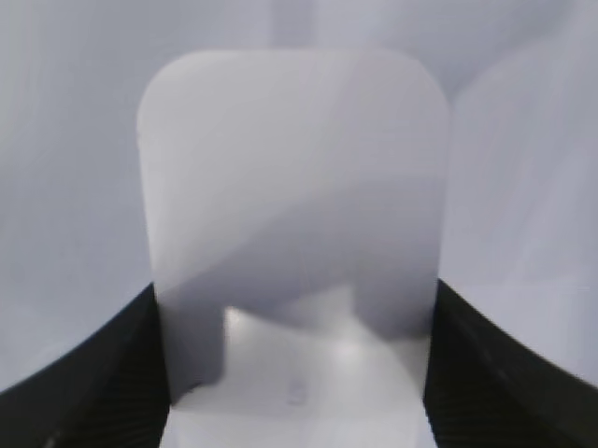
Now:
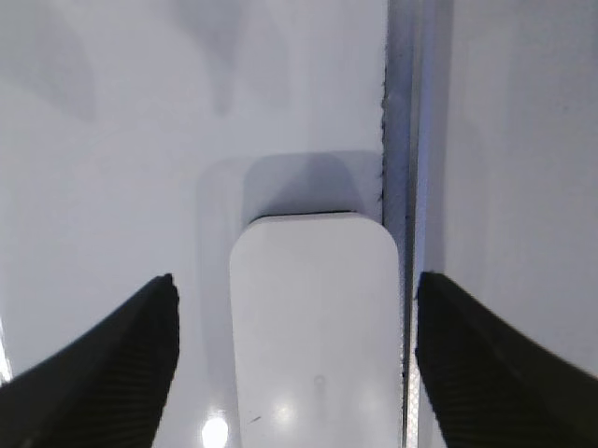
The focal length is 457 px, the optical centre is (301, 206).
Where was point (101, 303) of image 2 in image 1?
[490, 177]
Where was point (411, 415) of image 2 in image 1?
out of view
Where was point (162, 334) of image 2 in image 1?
on the gripper
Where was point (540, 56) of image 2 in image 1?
out of view
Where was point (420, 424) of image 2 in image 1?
out of view
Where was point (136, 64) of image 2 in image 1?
out of view
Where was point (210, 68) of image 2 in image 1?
out of view
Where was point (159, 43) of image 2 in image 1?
out of view
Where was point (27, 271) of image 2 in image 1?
[452, 122]
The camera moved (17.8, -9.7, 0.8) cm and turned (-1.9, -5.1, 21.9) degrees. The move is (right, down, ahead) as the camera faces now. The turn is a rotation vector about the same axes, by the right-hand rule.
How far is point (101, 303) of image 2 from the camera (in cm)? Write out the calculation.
Same point in image 1: (490, 177)
Lens distortion: small
Corrected for the turn = (490, 177) rotated by (1.9, 5.1, -21.9) degrees = (511, 81)
Shift in x = 511 - 101 = 410 px
Pixels from centre = 511 - 301 = 210 px
Depth = (focal length * move right - pixels from centre * move ahead) / shift = (457 * 17.8 - 210 * 0.8) / 410 = (8134.6 - 168) / 410 = 7966.6 / 410 = 19.4 cm
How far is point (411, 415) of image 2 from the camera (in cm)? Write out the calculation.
Same point in image 1: out of view, so can't triangulate
Depth by eye ~ 21.4 cm
